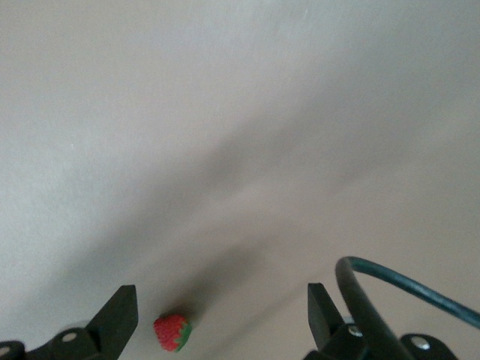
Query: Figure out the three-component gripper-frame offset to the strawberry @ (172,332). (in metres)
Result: Relative to the gripper's fingertips, the strawberry @ (172,332) is positioned 0.055m to the left, 0.101m down and 0.106m forward.
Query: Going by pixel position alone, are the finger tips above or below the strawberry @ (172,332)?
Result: In the camera image, the finger tips are above the strawberry @ (172,332).
